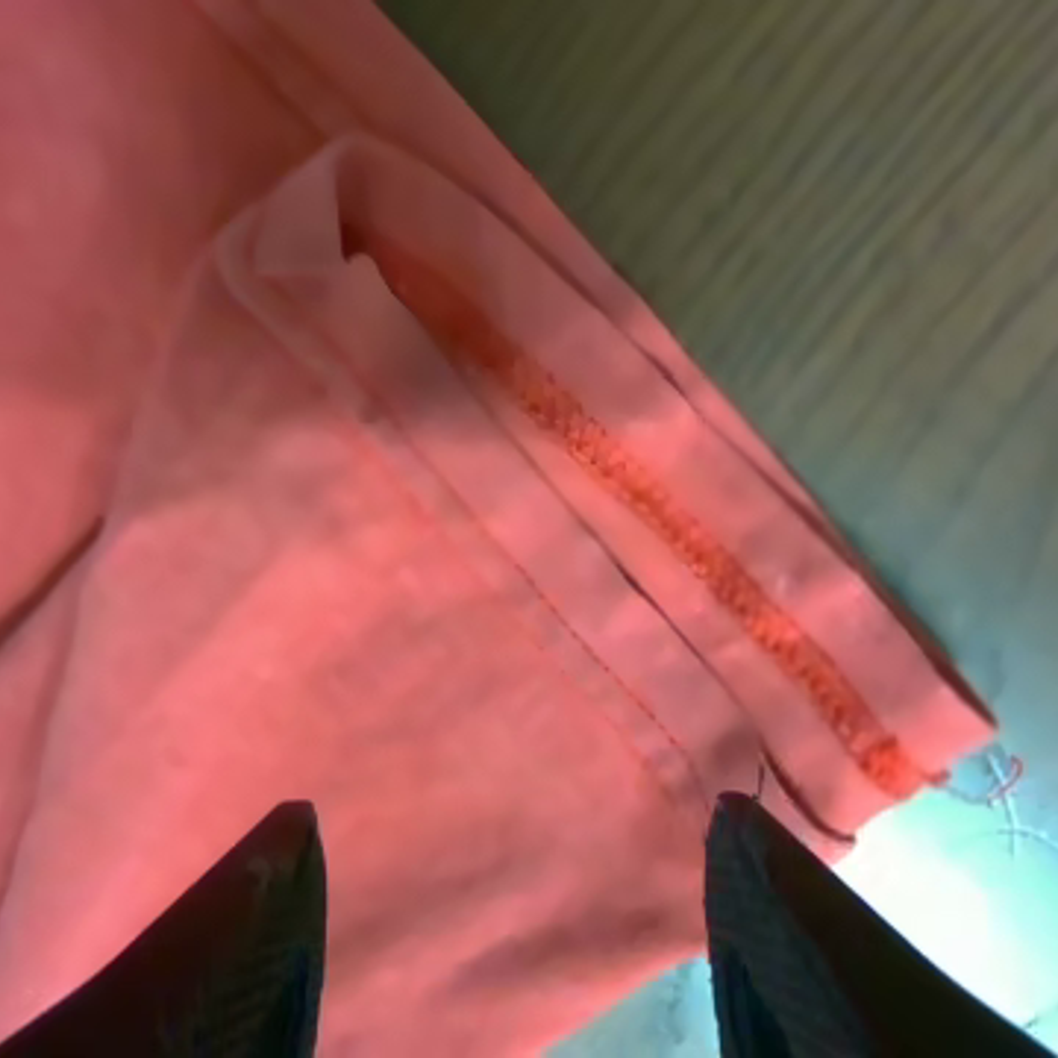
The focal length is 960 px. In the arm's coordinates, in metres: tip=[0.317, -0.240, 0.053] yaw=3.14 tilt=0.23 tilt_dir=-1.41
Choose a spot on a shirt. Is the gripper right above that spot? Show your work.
Shirt: at (459, 501)
Where the gripper would land: (525, 655)
Offset right in the image: about -0.011 m
Offset up in the image: about 0.026 m
Image right, in the arm's axes = (cos(yaw), sin(yaw)) = (cos(3.14), sin(3.14)) = (-1.000, 0.002)
Image up, in the arm's axes = (-sin(yaw), cos(yaw)) = (-0.002, -1.000)
Move = offset right * image right + offset up * image up = -0.011 * (-1.000, 0.002) + 0.026 * (-0.002, -1.000) = (0.011, -0.026) m
Target = tip + move = (0.317, -0.240) + (0.011, -0.026) = (0.328, -0.266) m
Length of the move = sqrt(0.011^2 + (-0.026)^2) = 0.028 m
Lined up (within 0.02 m)? 0.028 >= 0.02, so no
